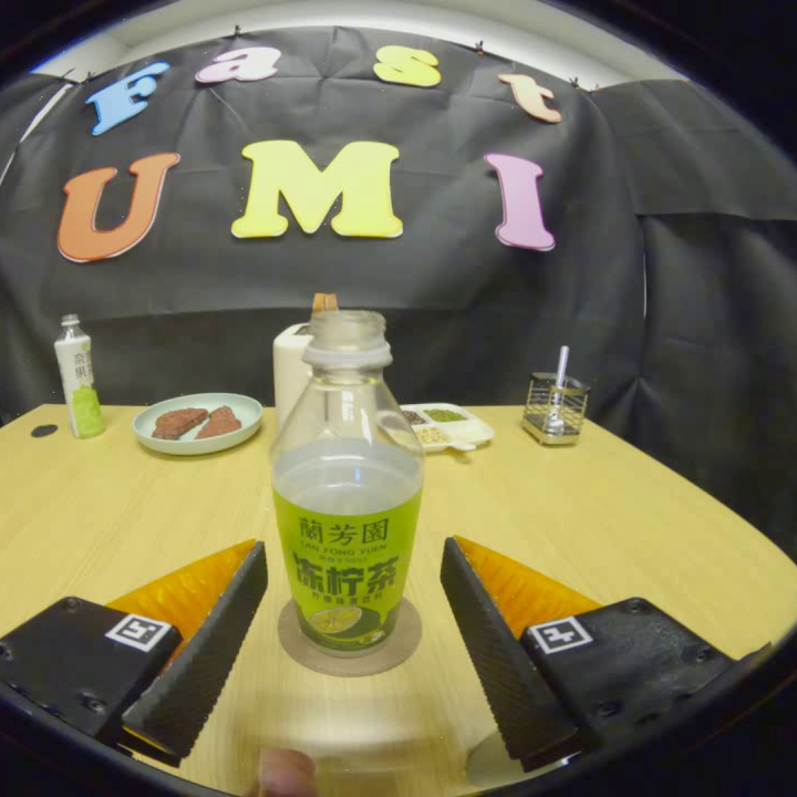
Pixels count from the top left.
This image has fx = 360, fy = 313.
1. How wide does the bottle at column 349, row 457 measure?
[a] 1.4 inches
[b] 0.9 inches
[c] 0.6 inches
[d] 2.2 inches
[d] 2.2 inches
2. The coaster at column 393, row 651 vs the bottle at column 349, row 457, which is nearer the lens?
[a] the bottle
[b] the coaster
[a] the bottle
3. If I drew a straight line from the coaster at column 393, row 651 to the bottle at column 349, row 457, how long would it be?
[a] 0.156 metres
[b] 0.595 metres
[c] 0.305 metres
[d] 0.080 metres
[a] 0.156 metres
